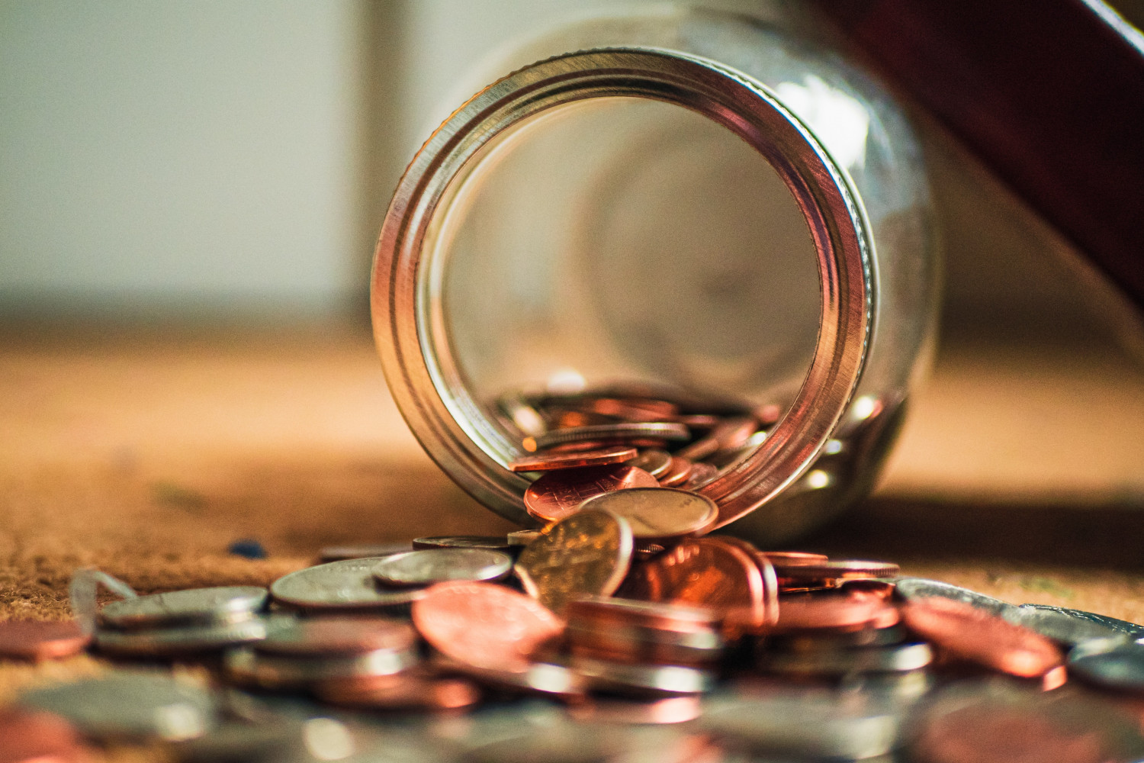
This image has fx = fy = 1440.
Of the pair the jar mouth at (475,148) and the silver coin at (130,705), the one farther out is the jar mouth.
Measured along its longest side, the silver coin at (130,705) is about 0.022 m.
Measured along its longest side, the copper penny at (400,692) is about 0.019 m.
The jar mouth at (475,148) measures 0.071 m across.
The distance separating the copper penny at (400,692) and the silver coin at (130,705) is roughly 0.029 m.
